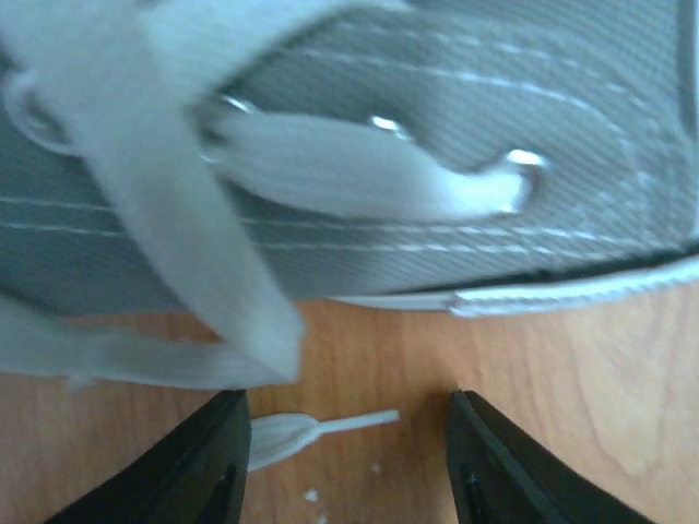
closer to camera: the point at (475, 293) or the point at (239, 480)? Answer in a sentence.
Checking the point at (475, 293) against the point at (239, 480), the one with less depth is the point at (475, 293).

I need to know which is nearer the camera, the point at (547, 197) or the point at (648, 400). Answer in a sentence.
In the comparison between the point at (547, 197) and the point at (648, 400), the closer to the camera is the point at (547, 197).

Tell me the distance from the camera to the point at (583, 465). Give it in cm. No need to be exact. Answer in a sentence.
The range from the camera to the point at (583, 465) is 10 centimeters.

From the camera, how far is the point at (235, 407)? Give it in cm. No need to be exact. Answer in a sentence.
From the lens, the point at (235, 407) is about 9 centimeters away.

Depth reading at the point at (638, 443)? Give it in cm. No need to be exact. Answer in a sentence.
The distance between the lens and the point at (638, 443) is 9 centimeters.

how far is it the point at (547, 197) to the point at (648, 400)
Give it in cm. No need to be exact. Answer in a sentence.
The actual distance between the point at (547, 197) and the point at (648, 400) is close to 7 centimeters.

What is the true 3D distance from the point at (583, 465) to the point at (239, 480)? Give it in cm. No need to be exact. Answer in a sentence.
The point at (239, 480) lies at a distance from the point at (583, 465) of about 8 centimeters.

